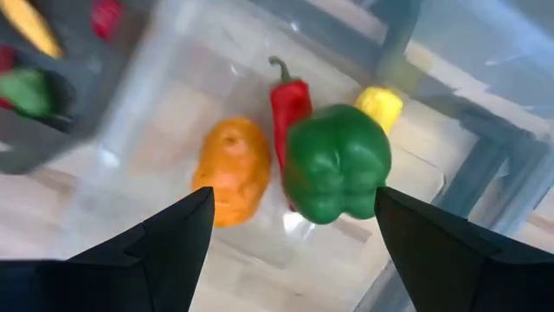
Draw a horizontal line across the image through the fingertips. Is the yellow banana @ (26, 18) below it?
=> No
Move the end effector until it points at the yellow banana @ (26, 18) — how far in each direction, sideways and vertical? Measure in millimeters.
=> Left: 209 millimeters, up: 78 millimeters
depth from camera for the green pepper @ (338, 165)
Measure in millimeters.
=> 171 millimeters
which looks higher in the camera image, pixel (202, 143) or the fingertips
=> Pixel (202, 143)
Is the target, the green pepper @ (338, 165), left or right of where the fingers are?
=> Right
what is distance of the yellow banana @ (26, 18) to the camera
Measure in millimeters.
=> 223 millimeters
